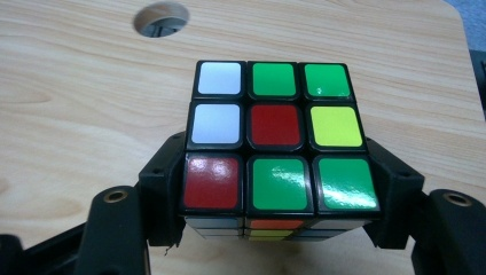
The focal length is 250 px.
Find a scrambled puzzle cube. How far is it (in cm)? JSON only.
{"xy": [279, 186], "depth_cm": 6.4}
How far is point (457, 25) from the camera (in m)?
0.20
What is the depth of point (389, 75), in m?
0.18
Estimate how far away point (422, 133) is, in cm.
15.6
